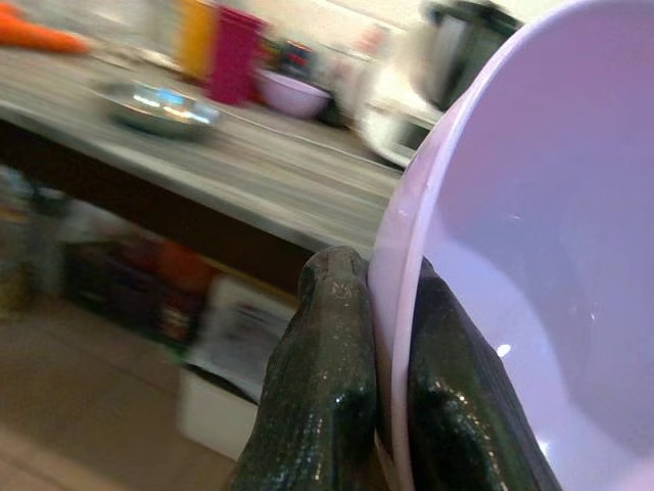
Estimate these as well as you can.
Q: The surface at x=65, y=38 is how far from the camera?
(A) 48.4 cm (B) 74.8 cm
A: (B)
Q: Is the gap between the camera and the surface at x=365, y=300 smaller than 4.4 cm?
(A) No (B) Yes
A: (A)
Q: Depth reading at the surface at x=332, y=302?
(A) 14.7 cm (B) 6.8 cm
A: (B)
